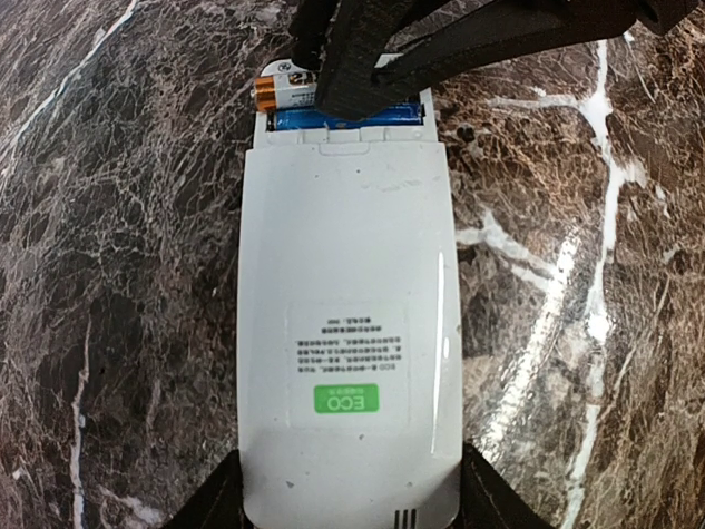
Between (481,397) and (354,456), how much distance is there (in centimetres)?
4.0

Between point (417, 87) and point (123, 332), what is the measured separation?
116mm

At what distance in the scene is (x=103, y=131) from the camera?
126 millimetres

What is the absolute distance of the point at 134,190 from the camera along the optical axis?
0.392 feet

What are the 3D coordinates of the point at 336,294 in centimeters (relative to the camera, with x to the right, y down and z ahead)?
(-0.4, 0.7, 9.0)

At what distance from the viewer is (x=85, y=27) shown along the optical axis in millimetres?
144

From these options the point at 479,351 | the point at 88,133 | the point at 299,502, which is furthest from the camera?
the point at 88,133

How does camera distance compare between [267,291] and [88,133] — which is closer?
[267,291]

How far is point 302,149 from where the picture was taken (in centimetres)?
9.8

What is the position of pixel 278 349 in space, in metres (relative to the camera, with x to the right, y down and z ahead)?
(-0.017, 0.020, 0.087)

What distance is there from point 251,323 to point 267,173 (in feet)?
0.129

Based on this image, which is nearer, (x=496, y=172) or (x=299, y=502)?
(x=299, y=502)

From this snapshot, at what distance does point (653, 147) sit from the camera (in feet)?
0.355

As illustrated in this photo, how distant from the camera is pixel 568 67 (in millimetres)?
117

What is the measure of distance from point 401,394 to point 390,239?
3.7 centimetres

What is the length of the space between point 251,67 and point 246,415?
0.117m

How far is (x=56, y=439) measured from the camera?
0.104 meters

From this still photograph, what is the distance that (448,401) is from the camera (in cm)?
8.4

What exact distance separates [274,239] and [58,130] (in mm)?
131

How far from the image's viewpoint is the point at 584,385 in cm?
9.6

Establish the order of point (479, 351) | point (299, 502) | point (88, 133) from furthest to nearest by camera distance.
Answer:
point (88, 133) > point (479, 351) > point (299, 502)

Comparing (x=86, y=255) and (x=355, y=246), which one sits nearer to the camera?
(x=355, y=246)

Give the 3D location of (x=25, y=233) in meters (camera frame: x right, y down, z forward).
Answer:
(-0.141, -0.014, 0.122)
